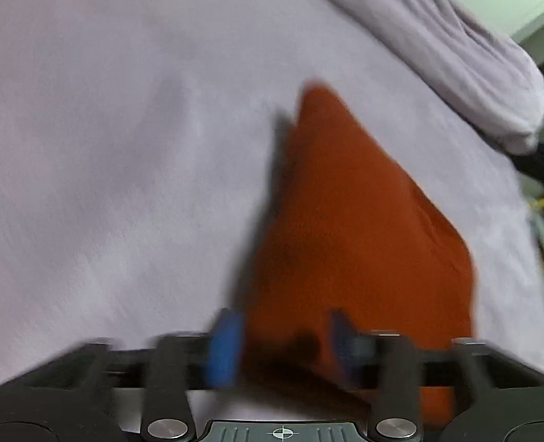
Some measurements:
Input: Estimate depth: the lilac bed sheet at (46, 113). Round it.
Output: The estimated depth of the lilac bed sheet at (46, 113) from the camera is 20 centimeters.
Input: Can you tell me which is farther away, the small red-orange garment at (358, 233) or the point at (389, 82)?
Output: In this photo, of the small red-orange garment at (358, 233) and the point at (389, 82), the more distant one is the point at (389, 82).
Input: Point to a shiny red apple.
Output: I don't see any shiny red apple in this image.
